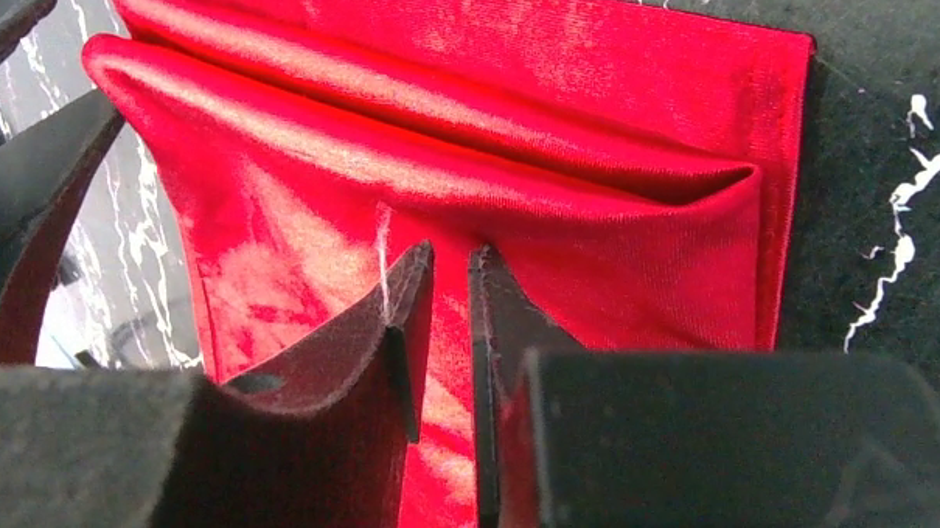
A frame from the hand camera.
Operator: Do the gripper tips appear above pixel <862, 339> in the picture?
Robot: yes
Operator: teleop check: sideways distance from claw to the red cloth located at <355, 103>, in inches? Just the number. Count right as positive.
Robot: -0.9
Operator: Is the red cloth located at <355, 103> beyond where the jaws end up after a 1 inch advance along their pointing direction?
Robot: yes
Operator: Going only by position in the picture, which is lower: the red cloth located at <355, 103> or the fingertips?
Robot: the fingertips
